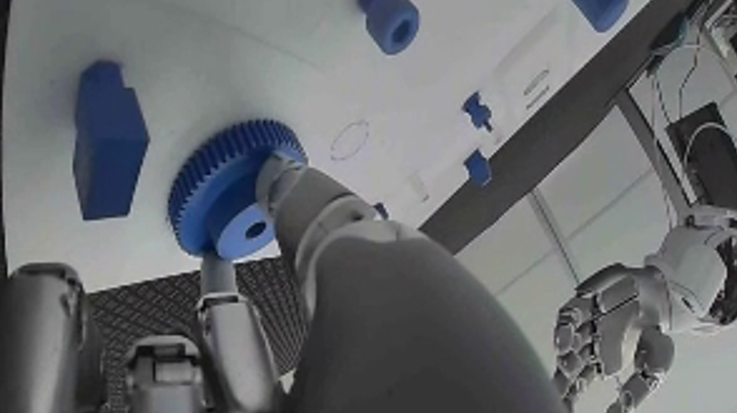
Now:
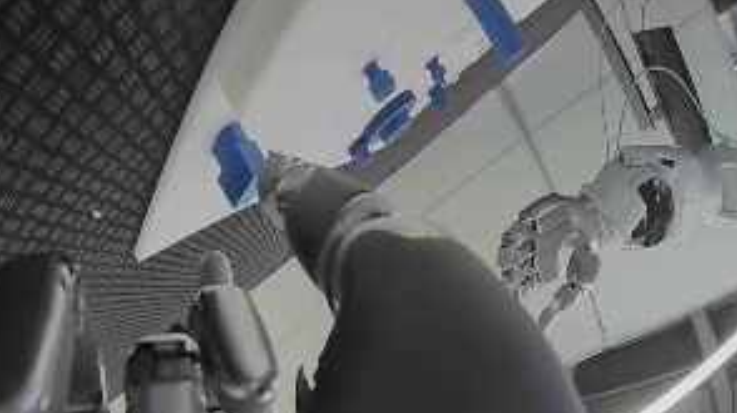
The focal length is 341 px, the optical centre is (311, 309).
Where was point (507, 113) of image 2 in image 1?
[539, 223]
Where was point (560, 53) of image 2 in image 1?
[593, 157]
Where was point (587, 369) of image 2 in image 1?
out of view
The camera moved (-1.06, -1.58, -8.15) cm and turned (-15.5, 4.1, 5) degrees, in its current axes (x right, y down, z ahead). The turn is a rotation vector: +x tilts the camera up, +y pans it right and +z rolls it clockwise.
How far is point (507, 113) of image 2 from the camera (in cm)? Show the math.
In image 1: (539, 223)
Lens distortion: too large to triangulate
Estimated depth: about 126.6 cm
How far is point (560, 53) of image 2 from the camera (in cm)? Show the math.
In image 1: (593, 157)
Lens distortion: too large to triangulate
Estimated depth: about 99.2 cm
